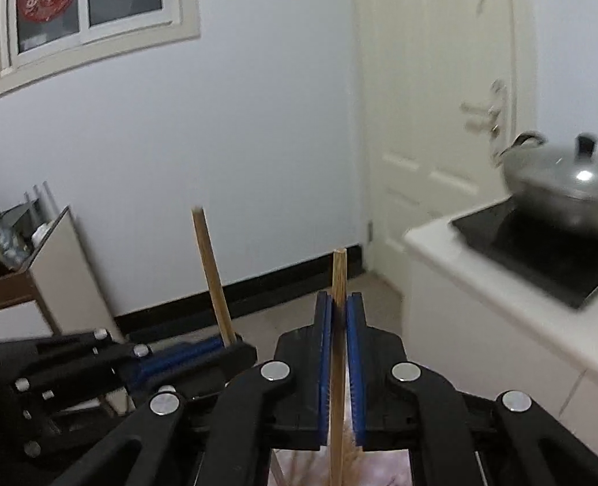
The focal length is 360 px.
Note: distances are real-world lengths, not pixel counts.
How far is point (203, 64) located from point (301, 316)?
3.959ft

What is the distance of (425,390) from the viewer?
0.073 metres

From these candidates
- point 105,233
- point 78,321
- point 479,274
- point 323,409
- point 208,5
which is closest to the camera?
point 323,409

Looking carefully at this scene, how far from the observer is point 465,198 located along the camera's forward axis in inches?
43.02

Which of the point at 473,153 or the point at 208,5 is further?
the point at 208,5

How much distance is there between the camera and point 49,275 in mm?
965

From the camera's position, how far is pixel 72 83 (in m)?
1.174

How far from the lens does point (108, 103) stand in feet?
4.140

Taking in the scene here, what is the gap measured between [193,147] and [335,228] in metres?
0.836

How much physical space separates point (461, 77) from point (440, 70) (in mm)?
96

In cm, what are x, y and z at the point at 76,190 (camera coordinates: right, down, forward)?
(-99.6, -20.8, 135.0)

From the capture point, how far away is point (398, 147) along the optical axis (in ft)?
4.540

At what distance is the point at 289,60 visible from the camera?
142.8 cm

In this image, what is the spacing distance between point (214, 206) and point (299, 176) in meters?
0.422

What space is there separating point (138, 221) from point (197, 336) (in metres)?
0.600

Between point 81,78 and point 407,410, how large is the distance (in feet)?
5.320

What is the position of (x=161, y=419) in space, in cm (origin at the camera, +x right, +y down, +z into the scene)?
(-3.0, 3.8, 6.6)

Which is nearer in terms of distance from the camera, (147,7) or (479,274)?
(479,274)

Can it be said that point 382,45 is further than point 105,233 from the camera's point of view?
No

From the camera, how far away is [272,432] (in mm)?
70

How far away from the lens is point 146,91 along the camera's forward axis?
1.299 meters

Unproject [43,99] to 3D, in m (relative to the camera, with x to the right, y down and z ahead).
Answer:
(-1.119, -0.573, 1.146)

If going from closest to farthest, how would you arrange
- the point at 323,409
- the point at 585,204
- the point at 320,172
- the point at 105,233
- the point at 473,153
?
1. the point at 323,409
2. the point at 585,204
3. the point at 473,153
4. the point at 105,233
5. the point at 320,172
